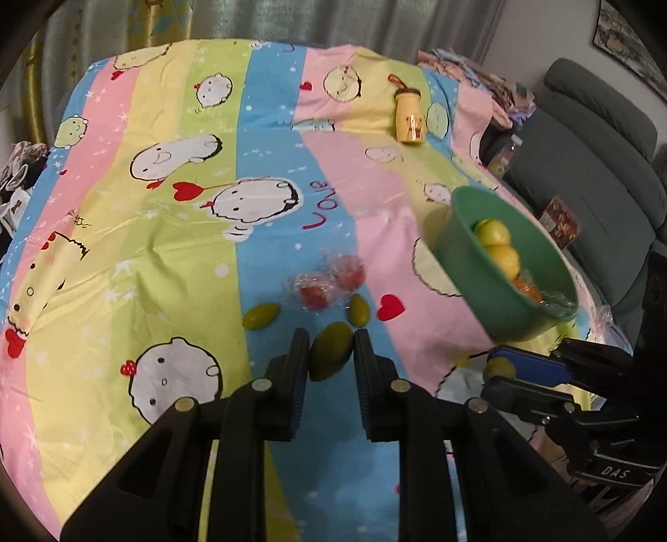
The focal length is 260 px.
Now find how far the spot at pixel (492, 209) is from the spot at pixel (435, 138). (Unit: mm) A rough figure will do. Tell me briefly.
Estimated: 427 millimeters.
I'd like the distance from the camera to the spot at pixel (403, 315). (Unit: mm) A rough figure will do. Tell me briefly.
228 millimeters, roughly.
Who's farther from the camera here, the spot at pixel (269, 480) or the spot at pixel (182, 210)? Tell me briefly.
The spot at pixel (182, 210) lies farther out.
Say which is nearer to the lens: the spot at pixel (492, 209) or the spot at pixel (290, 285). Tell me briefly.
Looks like the spot at pixel (290, 285).
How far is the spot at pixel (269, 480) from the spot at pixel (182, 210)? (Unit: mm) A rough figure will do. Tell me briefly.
Roughly 266 millimeters in a straight line.
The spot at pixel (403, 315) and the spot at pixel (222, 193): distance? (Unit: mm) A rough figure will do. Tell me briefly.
The distance is about 242 millimeters.
